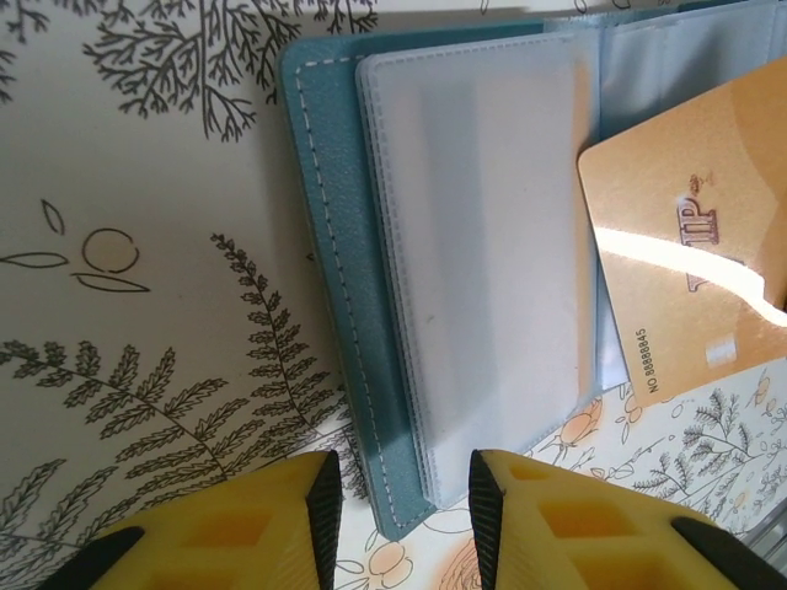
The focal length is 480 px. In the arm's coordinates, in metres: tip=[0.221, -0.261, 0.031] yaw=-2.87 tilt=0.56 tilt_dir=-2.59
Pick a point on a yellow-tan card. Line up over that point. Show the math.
Yellow-tan card: pixel (686, 189)
Spot straight below the gripper: (386, 449)
Offset right in the image ≈ 0.079 m
Offset up in the image ≈ 0.050 m
Image right, in the arm's axes = (cos(yaw), sin(yaw)) = (cos(-2.87), sin(-2.87)) = (-0.963, -0.268)
Image up, in the arm's axes = (-sin(yaw), cos(yaw)) = (0.268, -0.963)
Move = offset right · image right + offset up · image up = 0.079 · (-0.963, -0.268) + 0.050 · (0.268, -0.963) = (-0.063, -0.069) m
Goal = tip + move = (0.221, -0.261) + (-0.063, -0.069) = (0.158, -0.330) m
Distance to move = √((-0.063)² + (-0.069)²) = 0.093 m
Lined up before the move (within 0.02 m)? 0.093 ≥ 0.02, so no
